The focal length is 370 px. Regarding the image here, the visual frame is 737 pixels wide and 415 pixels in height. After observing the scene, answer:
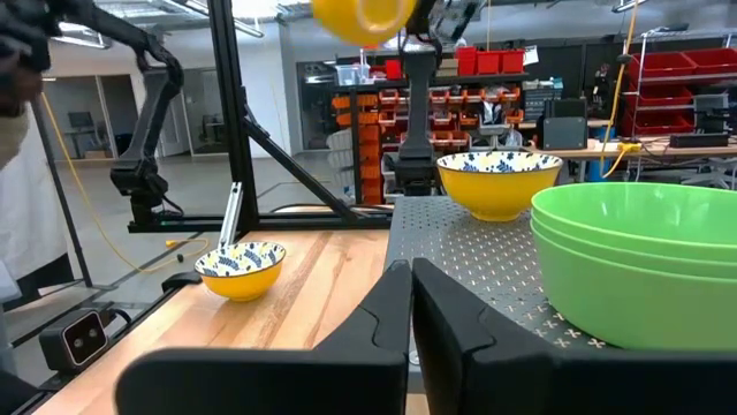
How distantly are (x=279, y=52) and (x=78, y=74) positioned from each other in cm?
234.6

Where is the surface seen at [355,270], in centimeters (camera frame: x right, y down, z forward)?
(-2.4, 9.8, 60.3)

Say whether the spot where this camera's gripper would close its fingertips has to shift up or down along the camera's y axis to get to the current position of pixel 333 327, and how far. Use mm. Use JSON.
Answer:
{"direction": "down", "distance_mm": 123}

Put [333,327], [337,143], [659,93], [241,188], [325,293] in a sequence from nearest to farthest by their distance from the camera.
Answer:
[333,327], [325,293], [241,188], [337,143], [659,93]

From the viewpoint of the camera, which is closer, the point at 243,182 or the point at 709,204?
the point at 709,204

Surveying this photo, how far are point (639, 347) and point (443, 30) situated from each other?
0.474m

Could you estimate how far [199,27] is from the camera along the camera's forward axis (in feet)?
14.747

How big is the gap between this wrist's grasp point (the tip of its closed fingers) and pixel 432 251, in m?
0.211

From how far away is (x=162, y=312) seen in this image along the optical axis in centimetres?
50.1

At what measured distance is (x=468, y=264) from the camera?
28.5 centimetres

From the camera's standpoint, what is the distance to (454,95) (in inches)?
96.42

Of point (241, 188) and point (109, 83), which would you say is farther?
point (109, 83)

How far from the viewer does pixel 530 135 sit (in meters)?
2.652

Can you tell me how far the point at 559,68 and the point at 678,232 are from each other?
4695 millimetres

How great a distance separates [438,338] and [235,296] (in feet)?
1.561

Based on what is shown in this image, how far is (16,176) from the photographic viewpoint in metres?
2.033

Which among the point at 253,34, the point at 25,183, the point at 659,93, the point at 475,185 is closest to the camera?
the point at 475,185

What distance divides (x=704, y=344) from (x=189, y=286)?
59.7 centimetres

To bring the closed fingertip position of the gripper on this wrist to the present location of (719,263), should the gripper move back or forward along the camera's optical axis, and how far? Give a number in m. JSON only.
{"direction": "forward", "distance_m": 0.031}

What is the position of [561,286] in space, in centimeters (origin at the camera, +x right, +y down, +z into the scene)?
(9.8, 3.9, 18.9)

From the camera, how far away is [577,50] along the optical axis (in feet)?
13.567

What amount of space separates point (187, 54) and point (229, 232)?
4.748m

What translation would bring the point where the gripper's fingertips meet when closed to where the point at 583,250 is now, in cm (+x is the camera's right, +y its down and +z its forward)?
(8.6, 0.0, 5.9)

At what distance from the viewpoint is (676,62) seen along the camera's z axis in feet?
12.738

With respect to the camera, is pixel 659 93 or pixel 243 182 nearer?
pixel 243 182

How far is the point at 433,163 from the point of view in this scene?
0.737 m

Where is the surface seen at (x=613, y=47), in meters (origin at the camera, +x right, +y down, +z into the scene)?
(2.697, -1.791, 4.095)
